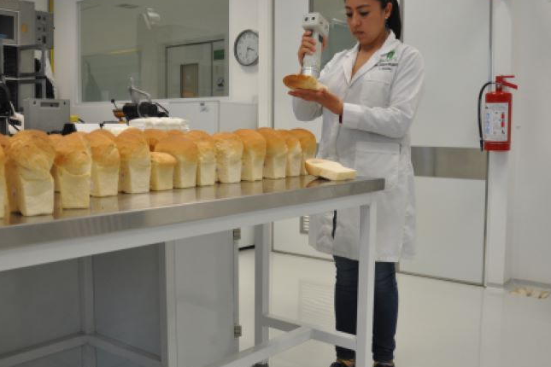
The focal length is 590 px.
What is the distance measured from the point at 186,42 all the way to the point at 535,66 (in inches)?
133

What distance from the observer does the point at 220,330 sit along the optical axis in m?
2.26

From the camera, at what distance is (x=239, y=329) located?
2.34 metres

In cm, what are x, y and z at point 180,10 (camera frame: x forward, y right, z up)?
(594, -97, 176)

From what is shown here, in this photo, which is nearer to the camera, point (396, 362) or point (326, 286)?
point (396, 362)

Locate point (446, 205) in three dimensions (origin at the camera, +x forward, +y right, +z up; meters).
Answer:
(3.98, 1.13, -0.14)

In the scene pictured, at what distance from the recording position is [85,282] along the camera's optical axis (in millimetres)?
2346

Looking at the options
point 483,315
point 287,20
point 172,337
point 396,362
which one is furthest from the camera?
point 287,20

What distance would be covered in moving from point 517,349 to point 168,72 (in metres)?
4.38

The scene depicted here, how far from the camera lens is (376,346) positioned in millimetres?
2317

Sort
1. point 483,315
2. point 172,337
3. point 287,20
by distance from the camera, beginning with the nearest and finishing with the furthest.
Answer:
point 172,337 → point 483,315 → point 287,20

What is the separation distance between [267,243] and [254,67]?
313cm

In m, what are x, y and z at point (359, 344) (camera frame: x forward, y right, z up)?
(1.98, 0.28, -0.53)

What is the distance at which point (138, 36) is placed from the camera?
6463 mm

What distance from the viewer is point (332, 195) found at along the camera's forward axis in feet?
5.59

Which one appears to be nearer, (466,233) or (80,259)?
(80,259)

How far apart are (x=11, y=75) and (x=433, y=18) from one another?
173 inches

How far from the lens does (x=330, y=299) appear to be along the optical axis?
357 centimetres

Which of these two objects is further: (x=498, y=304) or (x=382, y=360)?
(x=498, y=304)

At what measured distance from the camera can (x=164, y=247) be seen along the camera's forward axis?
2.01 m

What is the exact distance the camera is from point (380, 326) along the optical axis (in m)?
2.28

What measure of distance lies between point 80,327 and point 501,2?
304 centimetres

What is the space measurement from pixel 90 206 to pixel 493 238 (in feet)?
10.2
